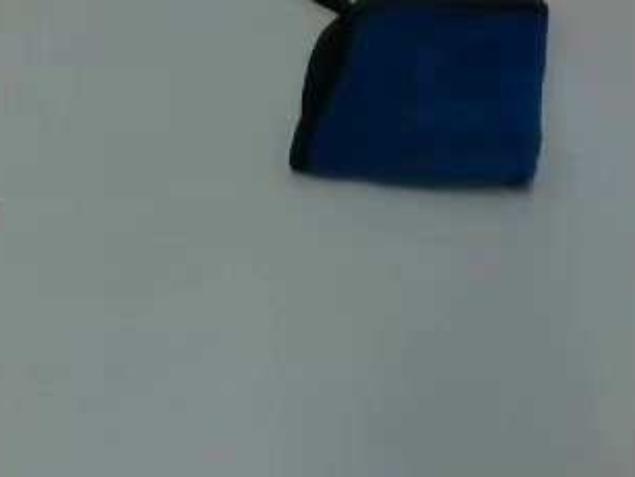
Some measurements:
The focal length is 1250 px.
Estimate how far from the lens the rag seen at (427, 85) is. 60.7 cm.
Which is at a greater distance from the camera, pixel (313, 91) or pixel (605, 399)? Pixel (313, 91).
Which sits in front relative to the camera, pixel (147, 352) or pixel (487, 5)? Pixel (147, 352).
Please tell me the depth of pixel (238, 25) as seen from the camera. 65.7 cm.
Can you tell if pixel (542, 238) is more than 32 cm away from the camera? Yes.
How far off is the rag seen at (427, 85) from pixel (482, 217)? 7.1 cm.
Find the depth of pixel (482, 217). 58.5 cm.
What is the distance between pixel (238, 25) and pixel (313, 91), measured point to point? 6.8 cm.
